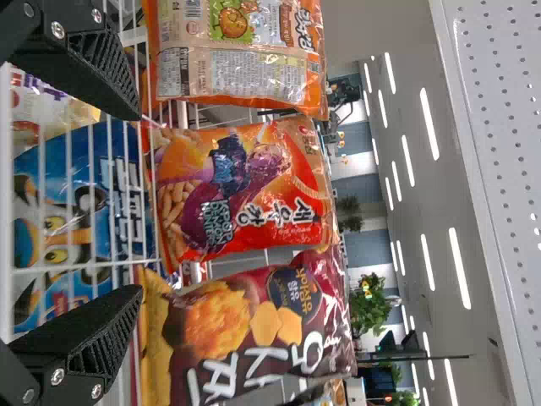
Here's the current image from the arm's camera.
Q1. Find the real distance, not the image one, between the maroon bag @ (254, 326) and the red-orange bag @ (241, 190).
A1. 14.5cm

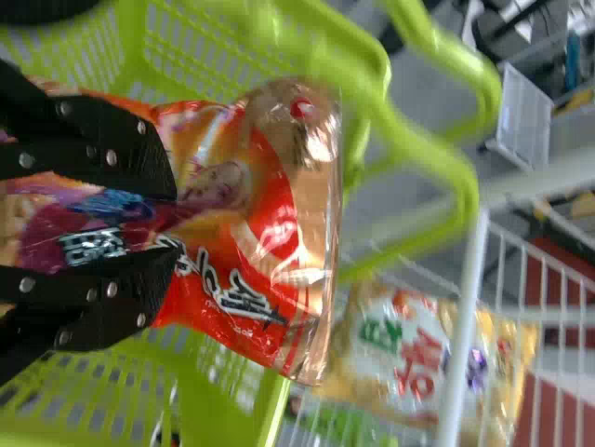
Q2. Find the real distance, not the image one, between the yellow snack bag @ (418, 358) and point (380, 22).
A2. 148.4cm

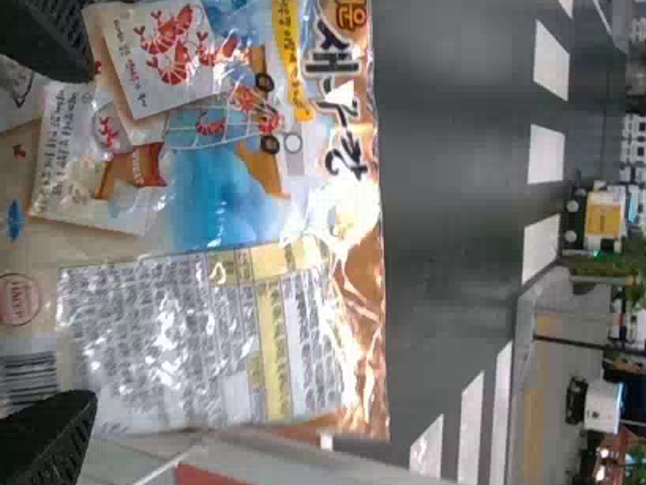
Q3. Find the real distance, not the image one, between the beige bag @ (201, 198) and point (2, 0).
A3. 7.4cm

